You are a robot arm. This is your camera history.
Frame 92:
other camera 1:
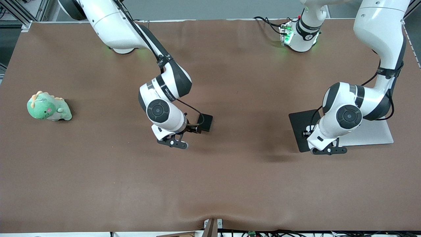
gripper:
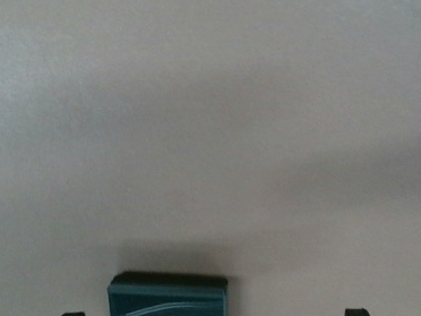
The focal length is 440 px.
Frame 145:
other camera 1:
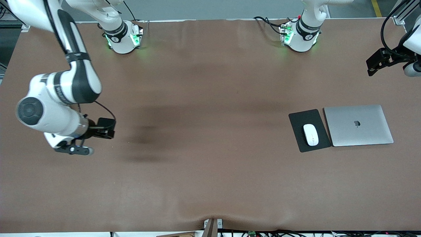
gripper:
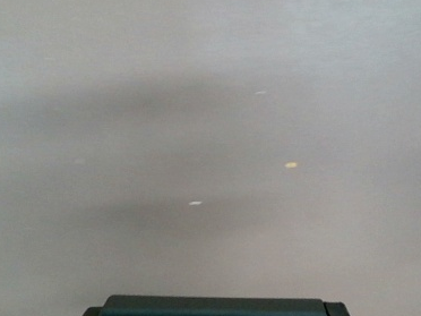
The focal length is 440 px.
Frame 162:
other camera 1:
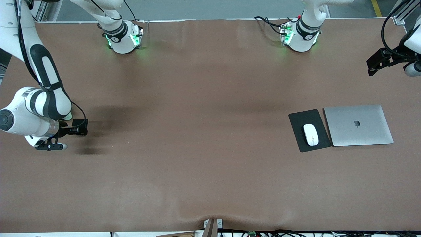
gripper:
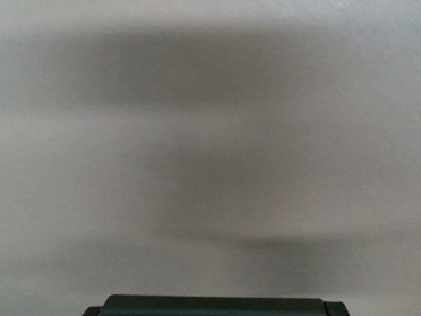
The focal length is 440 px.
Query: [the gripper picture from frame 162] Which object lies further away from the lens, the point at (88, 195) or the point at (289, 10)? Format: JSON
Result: {"value": "point at (88, 195)"}
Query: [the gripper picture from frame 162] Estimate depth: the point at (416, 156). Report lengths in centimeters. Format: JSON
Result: {"value_cm": 16.9}
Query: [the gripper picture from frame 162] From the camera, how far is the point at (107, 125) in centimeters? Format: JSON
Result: {"value_cm": 18.3}
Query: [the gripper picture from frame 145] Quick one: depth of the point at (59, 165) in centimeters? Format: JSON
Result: {"value_cm": 35.6}
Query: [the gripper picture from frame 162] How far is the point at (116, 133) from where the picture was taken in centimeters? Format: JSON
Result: {"value_cm": 18.4}
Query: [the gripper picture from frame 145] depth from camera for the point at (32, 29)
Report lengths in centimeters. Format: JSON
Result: {"value_cm": 33.3}
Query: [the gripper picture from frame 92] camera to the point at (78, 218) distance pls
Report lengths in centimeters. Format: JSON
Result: {"value_cm": 27.0}
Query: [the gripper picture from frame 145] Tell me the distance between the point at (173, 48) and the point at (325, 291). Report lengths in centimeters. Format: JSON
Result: {"value_cm": 23.2}
